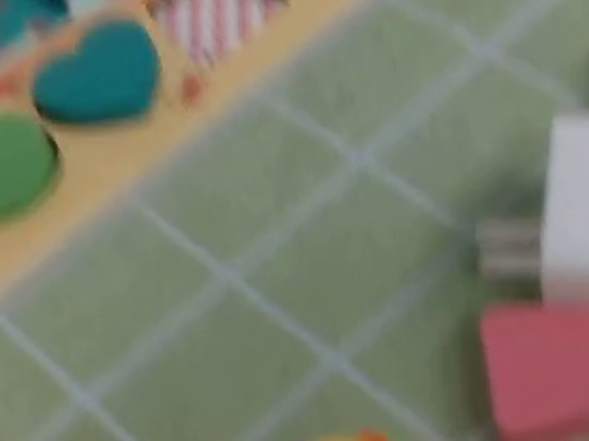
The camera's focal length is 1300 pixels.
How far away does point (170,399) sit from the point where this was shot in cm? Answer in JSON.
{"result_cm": 32.6}
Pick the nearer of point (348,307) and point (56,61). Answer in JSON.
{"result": "point (348,307)"}
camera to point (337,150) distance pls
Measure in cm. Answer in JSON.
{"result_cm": 36.7}
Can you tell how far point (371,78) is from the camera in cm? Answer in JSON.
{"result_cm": 38.2}
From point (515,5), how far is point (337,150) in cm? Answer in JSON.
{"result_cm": 7.1}
